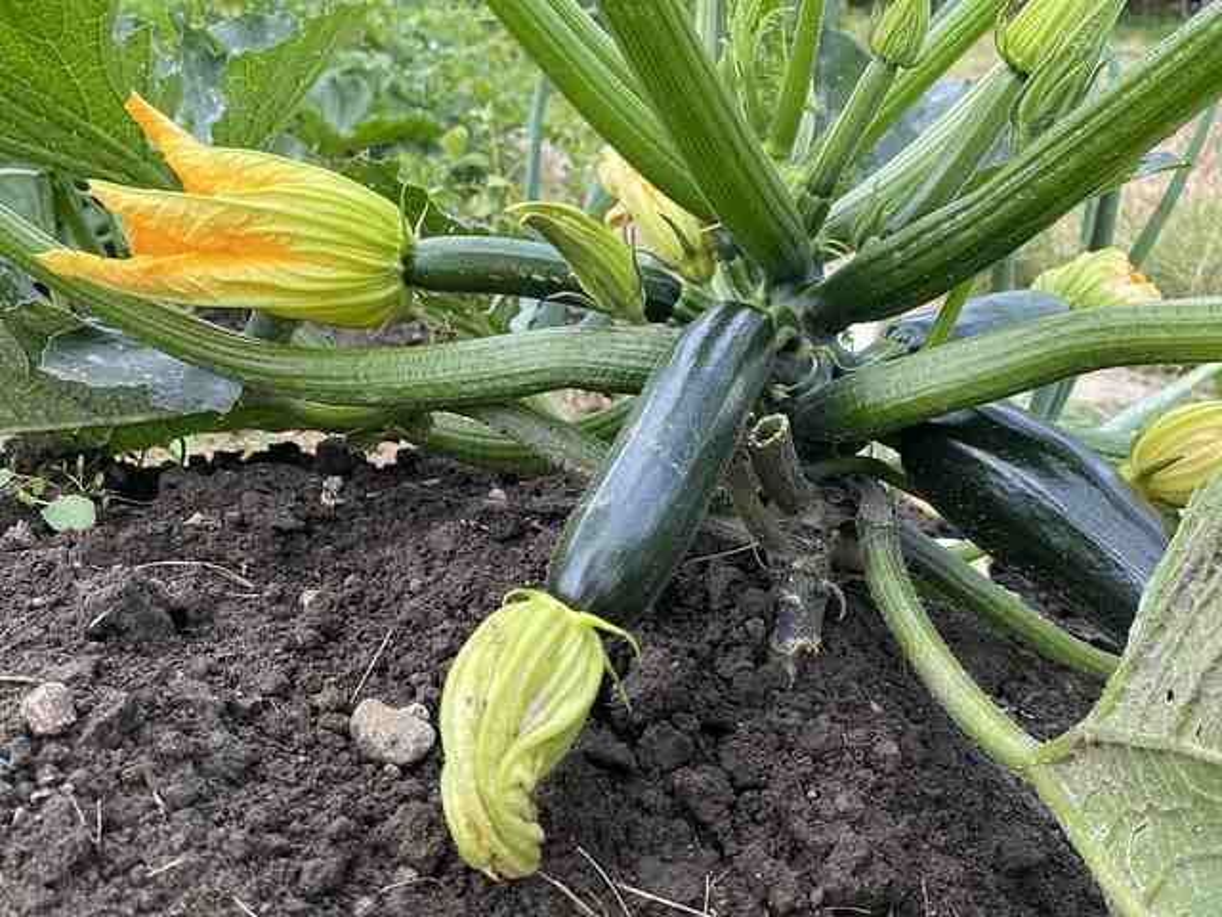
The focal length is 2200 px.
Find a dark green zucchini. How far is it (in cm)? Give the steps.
Position in the image: (663, 469)
Endpoints: (583, 610), (751, 312)
Apparent size = √((751 - 583)² + (610 - 312)²) = 342 px
True size ≈ 13.6 cm
Depth = focal length · true size / apparent size = 2200 · 13.6 / 342 = 87.5 cm
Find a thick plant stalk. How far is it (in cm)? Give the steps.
Position in the image: (927, 639)
Endpoints: (862, 490), (1011, 768)
Apparent size = √((1011 - 862)² + (768 - 490)²) = 315 px
True size ≈ 13.1 cm
Depth = focal length · true size / apparent size = 2200 · 13.1 / 315 = 91.5 cm
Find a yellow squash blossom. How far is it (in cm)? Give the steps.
Position in the image: (251, 235)
Endpoints: (90, 190), (400, 262)
Apparent size = √((400 - 90)² + (262 - 190)²) = 318 px
True size ≈ 13.2 cm
Depth = focal length · true size / apparent size = 2200 · 13.2 / 318 = 91.3 cm
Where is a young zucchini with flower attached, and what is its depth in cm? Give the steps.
Position in the image: (590, 591)
Endpoints: (459, 849), (751, 310)
Apparent size = √((751 - 459)² + (849 - 310)²) = 613 px
True size ≈ 23.4 cm
Depth = focal length · true size / apparent size = 2200 · 23.4 / 613 = 84.0 cm
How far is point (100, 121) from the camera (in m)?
1.001
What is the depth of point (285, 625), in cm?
96.8
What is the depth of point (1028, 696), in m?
1.095
